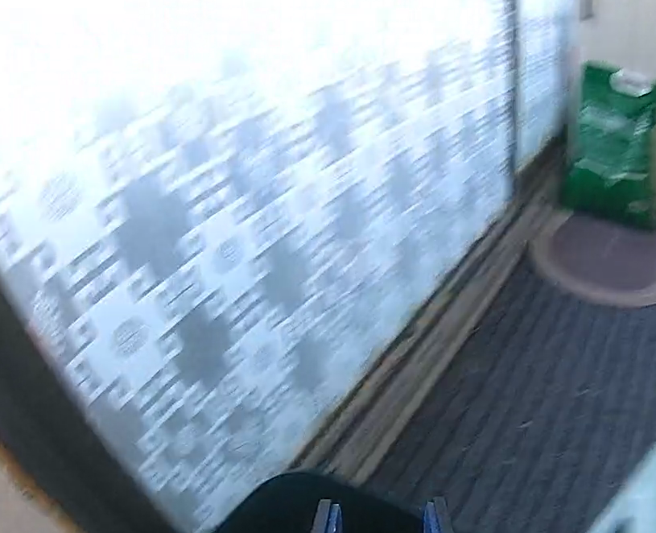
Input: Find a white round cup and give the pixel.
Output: I can't tell, because I don't see any white round cup.
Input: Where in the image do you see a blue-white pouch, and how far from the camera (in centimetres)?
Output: I can't find the blue-white pouch in this picture.
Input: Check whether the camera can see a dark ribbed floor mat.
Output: Yes
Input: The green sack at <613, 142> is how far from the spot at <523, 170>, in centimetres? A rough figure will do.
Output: 29 centimeters
